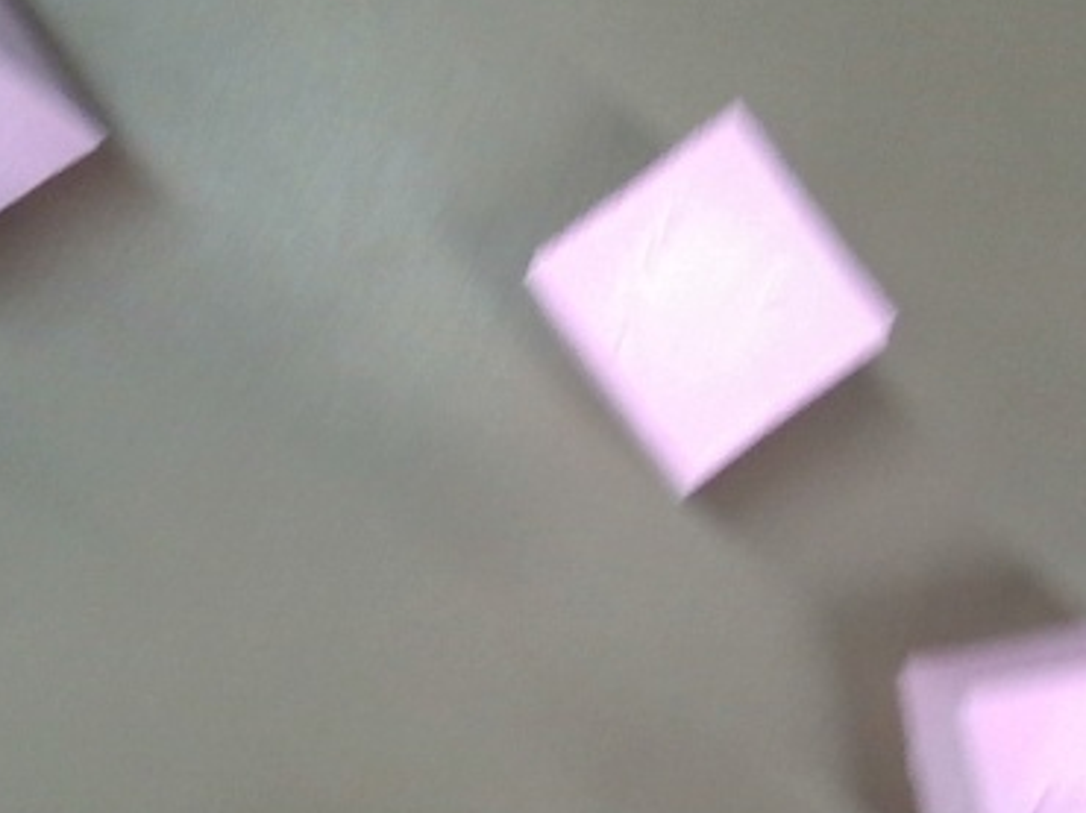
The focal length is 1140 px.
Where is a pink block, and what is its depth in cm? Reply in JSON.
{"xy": [705, 297], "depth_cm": 25.6}
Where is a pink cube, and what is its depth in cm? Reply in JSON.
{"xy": [1069, 776], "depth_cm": 27.0}
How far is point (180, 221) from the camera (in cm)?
31.1
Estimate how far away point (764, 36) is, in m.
0.32
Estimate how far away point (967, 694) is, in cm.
27.6
